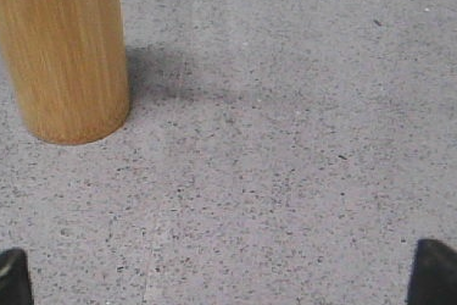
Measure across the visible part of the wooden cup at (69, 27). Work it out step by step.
Actual span ≈ 7.7 cm
Edge pixels: (0, 50), (119, 11)
Span in pixels = √((119 - 0)² + (50 - 11)²) = 125 px
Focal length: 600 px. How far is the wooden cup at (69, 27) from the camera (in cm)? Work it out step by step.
Distance from the camera = focal length · actual span / span in pixels = 600 · 7.7 / 125 = 37.0 cm
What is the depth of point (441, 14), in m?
0.55
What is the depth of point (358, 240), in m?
0.37
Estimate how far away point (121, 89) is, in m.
0.42
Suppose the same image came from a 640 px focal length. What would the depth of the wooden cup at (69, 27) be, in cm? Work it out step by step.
Distance from the camera = focal length · actual span / span in pixels = 640 · 7.7 / 125 = 39.4 cm
